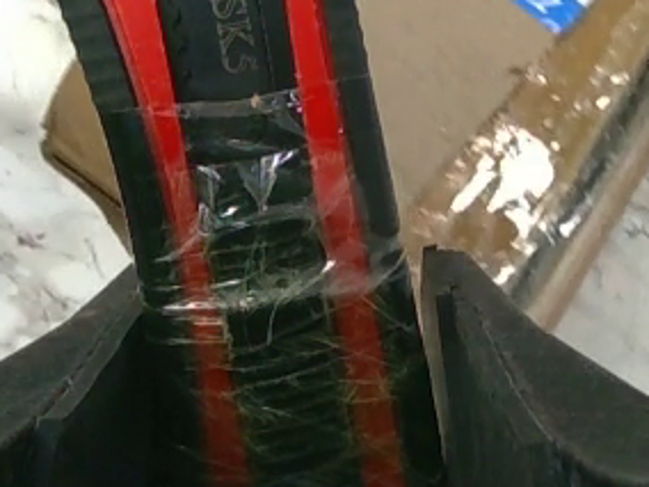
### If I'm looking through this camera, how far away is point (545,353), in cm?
9.7cm from the camera.

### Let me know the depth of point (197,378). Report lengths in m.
0.093m.

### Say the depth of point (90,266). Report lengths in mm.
Somewhere near 386mm.

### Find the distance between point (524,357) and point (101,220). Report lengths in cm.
31.5cm or so.

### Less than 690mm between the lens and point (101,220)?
yes

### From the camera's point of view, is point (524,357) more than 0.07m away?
yes

